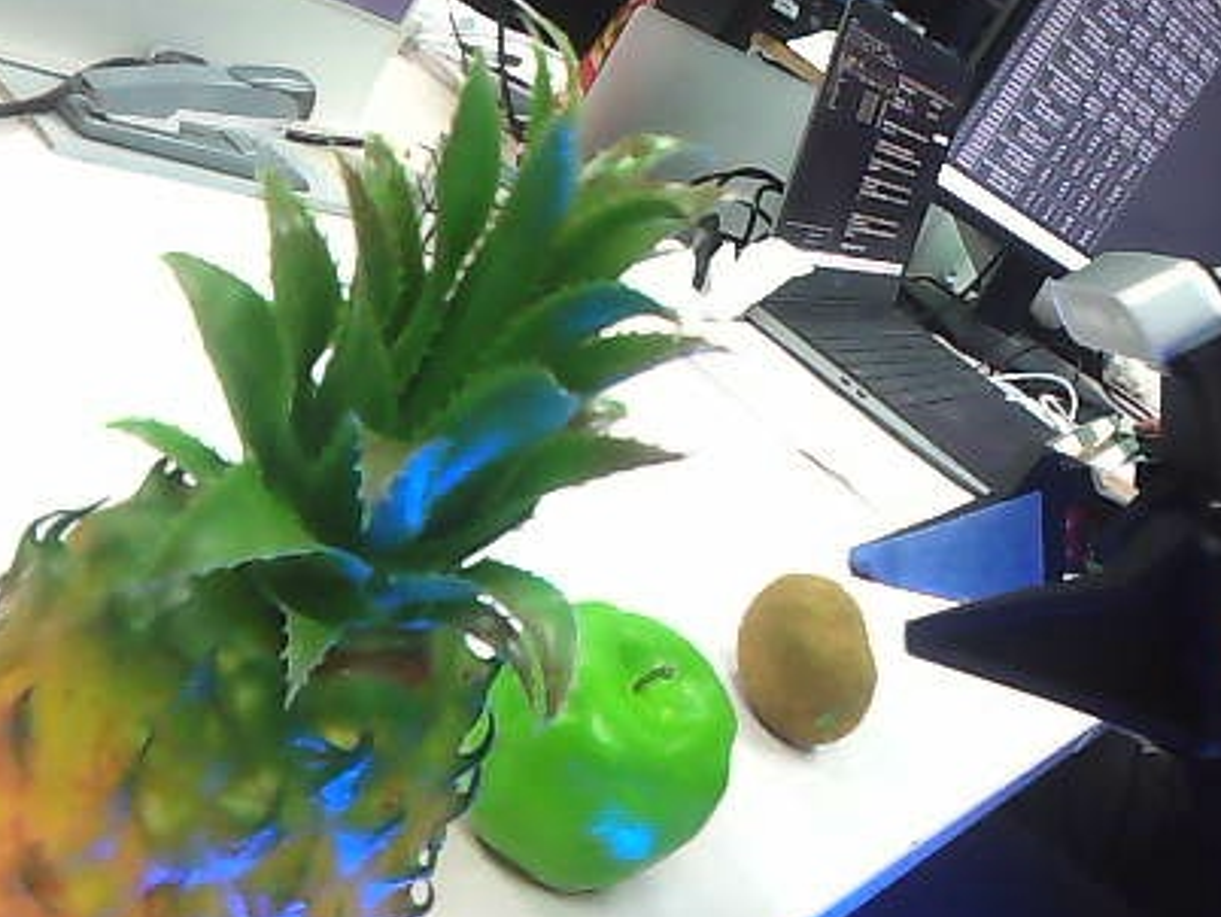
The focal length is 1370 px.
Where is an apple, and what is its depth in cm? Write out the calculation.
Position in the image: (608, 745)
Edge pixels: (538, 881), (666, 626)
Apparent size = sqrt((666 - 538)^2 + (881 - 626)^2) = 285 px
Real size: about 8.2 cm
Distance from the camera = focal length * real size / apparent size = 1370 * 8.2 / 285 = 39.4 cm
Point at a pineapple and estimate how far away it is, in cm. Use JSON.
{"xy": [135, 815], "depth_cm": 21.3}
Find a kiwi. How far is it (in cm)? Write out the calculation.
Position in the image: (809, 660)
Edge pixels: (804, 575), (804, 751)
Apparent size = 751 - 575 = 176 px
Real size: about 7.0 cm
Distance from the camera = focal length * real size / apparent size = 1370 * 7.0 / 176 = 54.5 cm
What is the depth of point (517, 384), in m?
0.20
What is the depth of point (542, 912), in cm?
39.3
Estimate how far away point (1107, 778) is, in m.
1.13
